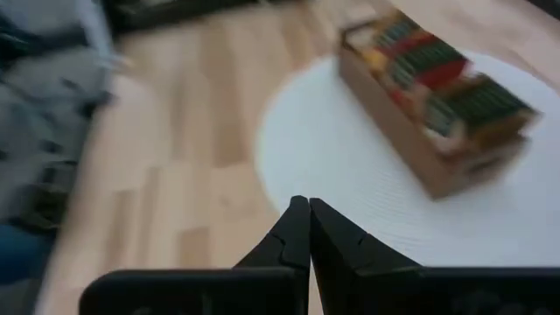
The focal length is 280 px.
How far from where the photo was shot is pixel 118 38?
558mm

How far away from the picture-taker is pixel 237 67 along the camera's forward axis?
17.81 inches

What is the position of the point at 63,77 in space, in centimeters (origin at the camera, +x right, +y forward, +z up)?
(-38.6, 50.3, 14.4)

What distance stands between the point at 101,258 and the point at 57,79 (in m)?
0.386

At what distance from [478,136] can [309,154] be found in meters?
0.164

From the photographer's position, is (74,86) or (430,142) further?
(74,86)

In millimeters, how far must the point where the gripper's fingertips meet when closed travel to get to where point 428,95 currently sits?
205

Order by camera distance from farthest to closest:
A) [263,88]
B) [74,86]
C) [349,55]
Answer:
[74,86], [263,88], [349,55]

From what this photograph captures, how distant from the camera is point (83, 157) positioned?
0.383m

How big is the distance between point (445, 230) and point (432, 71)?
14.8 cm

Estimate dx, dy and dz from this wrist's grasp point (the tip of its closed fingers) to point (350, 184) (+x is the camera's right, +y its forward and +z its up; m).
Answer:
(0.062, 0.192, -0.009)

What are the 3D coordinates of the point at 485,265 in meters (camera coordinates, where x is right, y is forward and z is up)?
(0.170, 0.235, -0.089)

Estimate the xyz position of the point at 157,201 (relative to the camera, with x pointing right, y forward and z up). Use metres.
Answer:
(-0.141, 0.325, -0.049)

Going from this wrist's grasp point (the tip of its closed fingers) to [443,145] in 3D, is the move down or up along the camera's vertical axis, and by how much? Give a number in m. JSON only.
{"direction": "up", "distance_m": 0.030}

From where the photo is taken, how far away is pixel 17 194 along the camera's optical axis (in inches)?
11.77

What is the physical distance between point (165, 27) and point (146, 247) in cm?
44.5

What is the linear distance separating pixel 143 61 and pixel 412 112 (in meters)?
0.447

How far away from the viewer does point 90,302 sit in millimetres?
37

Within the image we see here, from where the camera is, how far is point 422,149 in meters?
0.279

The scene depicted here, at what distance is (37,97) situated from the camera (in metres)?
0.477

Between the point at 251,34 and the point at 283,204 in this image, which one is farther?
the point at 251,34

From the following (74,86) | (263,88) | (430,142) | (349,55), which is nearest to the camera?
(430,142)

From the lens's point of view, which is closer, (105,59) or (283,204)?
(283,204)

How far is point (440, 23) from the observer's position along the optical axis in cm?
44.7

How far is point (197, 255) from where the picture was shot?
279 millimetres

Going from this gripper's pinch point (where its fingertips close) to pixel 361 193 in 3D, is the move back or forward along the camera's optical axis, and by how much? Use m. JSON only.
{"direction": "forward", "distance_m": 0.183}

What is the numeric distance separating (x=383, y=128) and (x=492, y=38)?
24.4 cm
